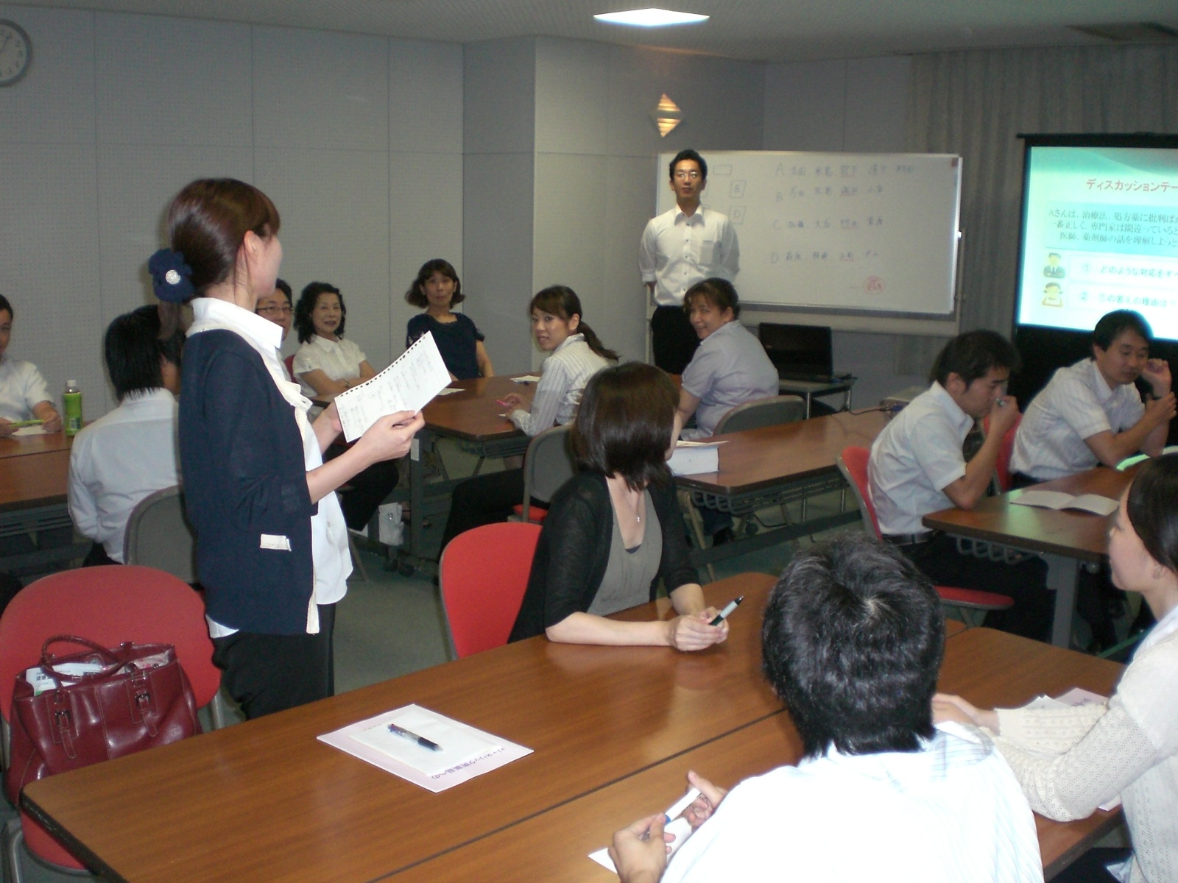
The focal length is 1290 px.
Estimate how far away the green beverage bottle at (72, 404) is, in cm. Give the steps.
Endpoints: (71, 379), (73, 436)
True size ~ 21.2 cm
Size in the image = sqrt((73 - 71)**2 + (436 - 379)**2) = 57 px
Distance from the camera = focal length * true size / size in the image = 1290 * 21.2 / 57 = 479.8 cm
